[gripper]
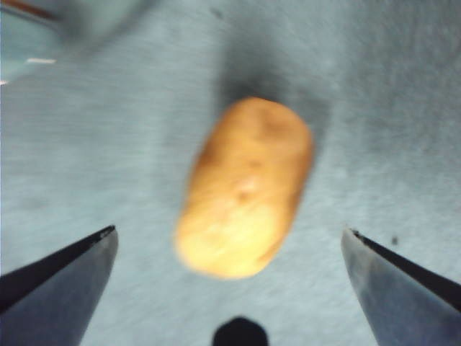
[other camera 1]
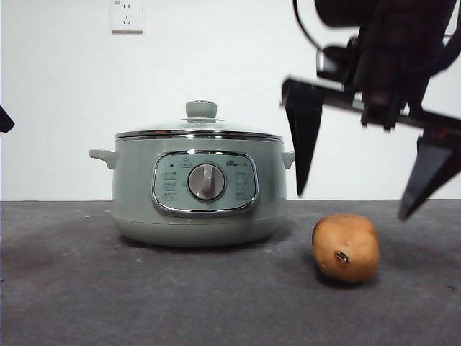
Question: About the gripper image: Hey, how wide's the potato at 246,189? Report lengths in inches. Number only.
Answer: 2.2

